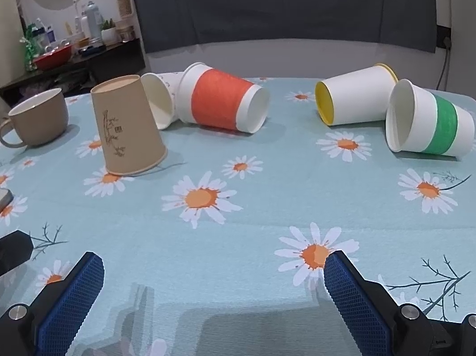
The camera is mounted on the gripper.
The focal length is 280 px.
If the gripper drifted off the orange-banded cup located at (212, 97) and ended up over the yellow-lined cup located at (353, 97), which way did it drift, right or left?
right
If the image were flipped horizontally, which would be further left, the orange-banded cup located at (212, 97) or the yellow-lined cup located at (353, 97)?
the yellow-lined cup
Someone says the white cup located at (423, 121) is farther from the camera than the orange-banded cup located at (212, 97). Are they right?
no
